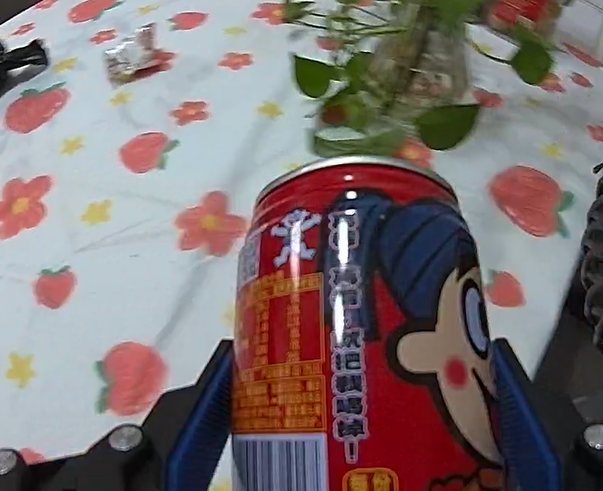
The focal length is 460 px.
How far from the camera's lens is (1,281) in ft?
0.964

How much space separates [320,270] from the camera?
9.4cm

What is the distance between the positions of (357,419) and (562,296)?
0.952 ft

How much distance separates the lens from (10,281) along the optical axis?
295mm

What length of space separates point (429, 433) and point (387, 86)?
348mm

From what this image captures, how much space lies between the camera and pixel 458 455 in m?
0.079

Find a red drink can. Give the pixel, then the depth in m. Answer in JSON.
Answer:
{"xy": [362, 369], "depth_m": 0.084}

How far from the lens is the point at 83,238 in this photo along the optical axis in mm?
318

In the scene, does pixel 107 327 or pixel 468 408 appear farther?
pixel 107 327

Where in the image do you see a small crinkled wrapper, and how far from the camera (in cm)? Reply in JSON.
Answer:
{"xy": [136, 57], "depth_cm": 41.6}

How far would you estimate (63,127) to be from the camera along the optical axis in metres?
0.388

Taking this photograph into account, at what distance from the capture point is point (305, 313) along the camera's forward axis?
92 millimetres

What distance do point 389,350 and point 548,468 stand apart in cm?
3.8

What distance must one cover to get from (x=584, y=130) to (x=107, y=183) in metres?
0.483

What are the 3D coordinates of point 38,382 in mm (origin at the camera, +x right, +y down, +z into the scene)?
(-176, 89, 255)

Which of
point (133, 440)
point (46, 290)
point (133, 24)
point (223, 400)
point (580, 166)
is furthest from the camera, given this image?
point (133, 24)

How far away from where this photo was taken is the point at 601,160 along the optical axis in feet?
1.300

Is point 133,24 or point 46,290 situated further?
point 133,24

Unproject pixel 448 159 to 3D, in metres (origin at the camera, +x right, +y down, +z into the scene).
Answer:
(0.127, -0.075, 0.378)
